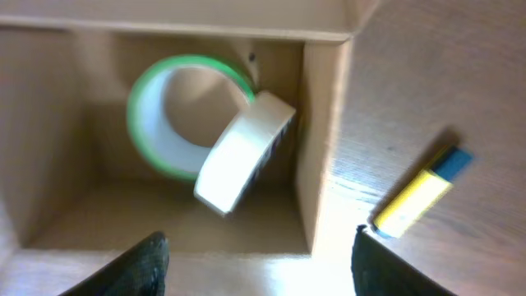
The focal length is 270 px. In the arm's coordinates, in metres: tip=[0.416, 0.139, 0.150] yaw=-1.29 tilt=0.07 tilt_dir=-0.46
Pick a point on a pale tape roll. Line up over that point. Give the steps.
Pale tape roll: pixel (249, 140)
Going straight down, the gripper lands at: (255, 159)
Offset right in the image: about -0.003 m
Offset up in the image: about 0.010 m
Image right, in the arm's axes = (cos(yaw), sin(yaw)) = (cos(-1.29), sin(-1.29)) = (0.277, -0.961)
Image up, in the arm's axes = (-sin(yaw), cos(yaw)) = (0.961, 0.277)
Move = offset right * image right + offset up * image up = -0.003 * (0.277, -0.961) + 0.010 * (0.961, 0.277) = (0.009, 0.006) m
Target = tip + move = (0.416, 0.139) + (0.009, 0.006) = (0.425, 0.145) m
Distance to move = sqrt(0.009^2 + 0.006^2) = 0.011 m
Already lined up (within 0.02 m)? 0.011 < 0.02, so yes
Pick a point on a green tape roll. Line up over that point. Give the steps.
Green tape roll: pixel (176, 156)
Going straight down, the gripper lands at: (255, 159)
Offset right in the image: about -0.063 m
Offset up in the image: about -0.019 m
Image right, in the arm's axes = (cos(yaw), sin(yaw)) = (cos(-1.29), sin(-1.29)) = (0.277, -0.961)
Image up, in the arm's axes = (-sin(yaw), cos(yaw)) = (0.961, 0.277)
Move = offset right * image right + offset up * image up = -0.063 * (0.277, -0.961) + (-0.019) * (0.961, 0.277) = (-0.036, 0.055) m
Target = tip + move = (0.416, 0.139) + (-0.036, 0.055) = (0.380, 0.194) m
Distance to move = sqrt((-0.036)^2 + 0.055^2) = 0.066 m
Already lined up (within 0.02 m)? 0.066 >= 0.02, so no
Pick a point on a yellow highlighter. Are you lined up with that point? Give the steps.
Yellow highlighter: pixel (428, 187)
Going straight down, the gripper lands at: (255, 159)
Offset right in the image: about 0.168 m
Offset up in the image: about -0.062 m
Image right, in the arm's axes = (cos(yaw), sin(yaw)) = (cos(-1.29), sin(-1.29)) = (0.277, -0.961)
Image up, in the arm's axes = (-sin(yaw), cos(yaw)) = (0.961, 0.277)
Move = offset right * image right + offset up * image up = 0.168 * (0.277, -0.961) + (-0.062) * (0.961, 0.277) = (-0.013, -0.179) m
Target = tip + move = (0.416, 0.139) + (-0.013, -0.179) = (0.403, -0.040) m
Distance to move = sqrt((-0.013)^2 + (-0.179)^2) = 0.179 m
Lined up (within 0.02 m)? 0.179 >= 0.02, so no
